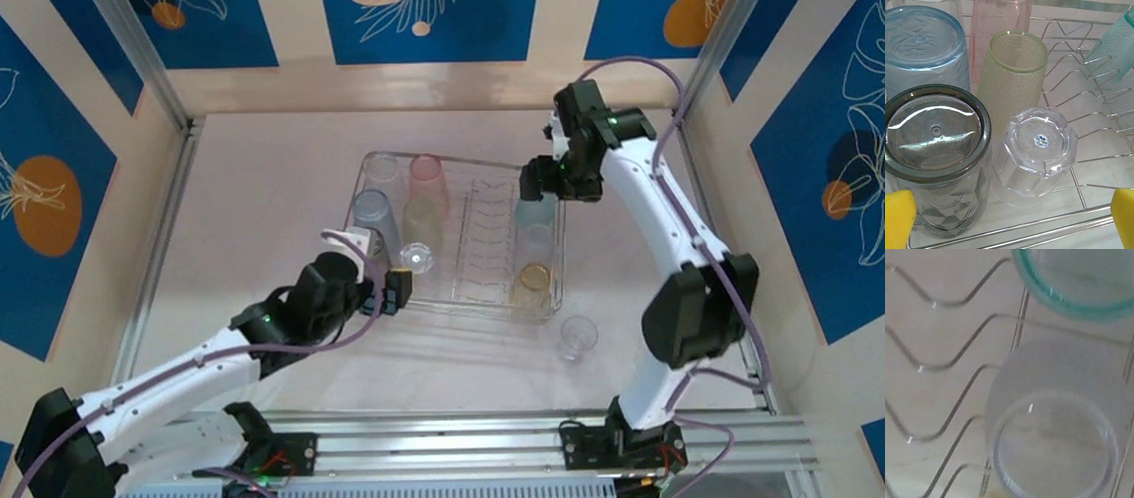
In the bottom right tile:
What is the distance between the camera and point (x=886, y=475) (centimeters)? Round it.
I'd estimate 32 cm.
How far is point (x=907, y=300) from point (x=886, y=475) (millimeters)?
Close to 119 mm.
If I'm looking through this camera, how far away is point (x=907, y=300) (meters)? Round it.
About 0.29 m from the camera.
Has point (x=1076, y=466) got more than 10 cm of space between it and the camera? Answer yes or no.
Yes.
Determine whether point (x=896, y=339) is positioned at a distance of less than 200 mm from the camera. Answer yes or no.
No.
